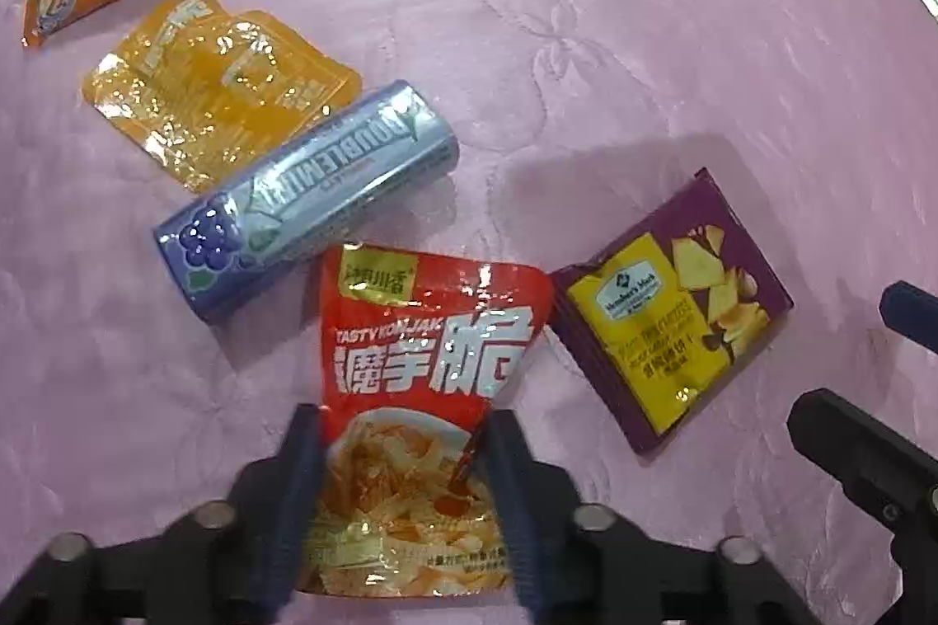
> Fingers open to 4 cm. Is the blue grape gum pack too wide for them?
No
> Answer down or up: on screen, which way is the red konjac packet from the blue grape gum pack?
Down
